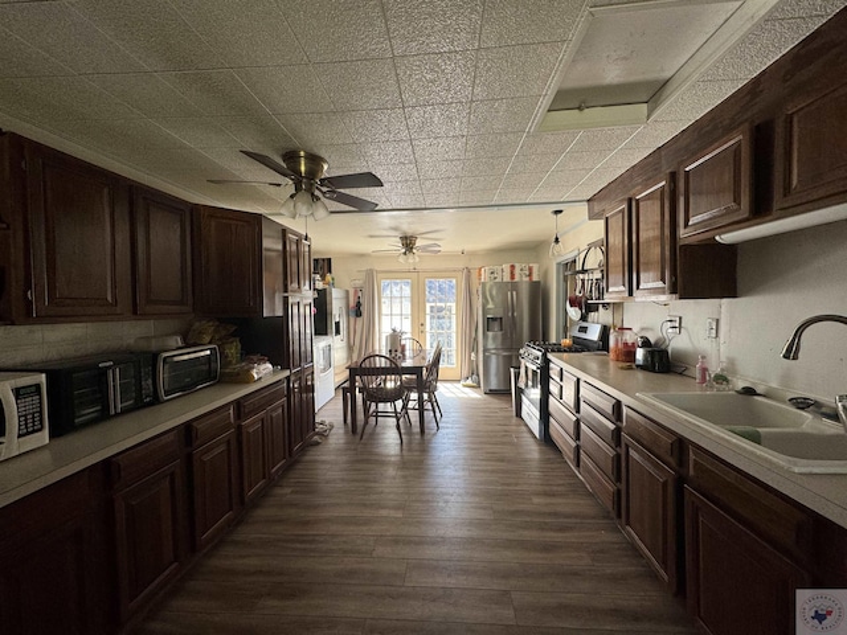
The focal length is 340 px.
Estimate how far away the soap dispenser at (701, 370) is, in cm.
199.0
